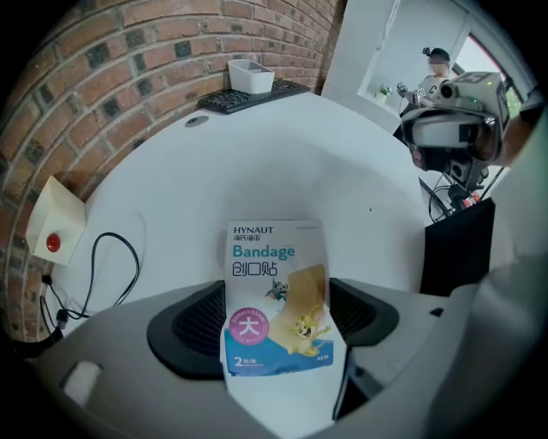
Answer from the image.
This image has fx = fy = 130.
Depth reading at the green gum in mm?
not in the image
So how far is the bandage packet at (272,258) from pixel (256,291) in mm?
26
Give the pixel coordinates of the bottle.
no bottle in this image
